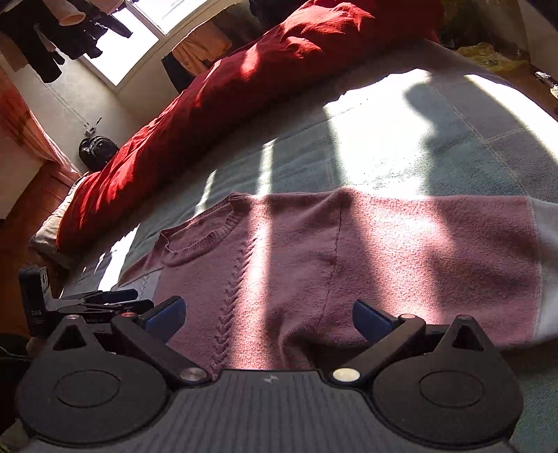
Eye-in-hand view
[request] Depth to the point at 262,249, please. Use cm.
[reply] About 26.0 centimeters.
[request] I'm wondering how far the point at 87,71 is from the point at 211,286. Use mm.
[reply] About 2897 millimeters.
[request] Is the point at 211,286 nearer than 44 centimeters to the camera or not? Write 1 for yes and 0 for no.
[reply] 1
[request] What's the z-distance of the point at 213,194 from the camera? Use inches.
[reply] About 15.3 inches.
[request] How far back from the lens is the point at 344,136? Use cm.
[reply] About 29.2 centimeters.
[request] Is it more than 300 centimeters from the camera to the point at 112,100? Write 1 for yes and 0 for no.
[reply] 0
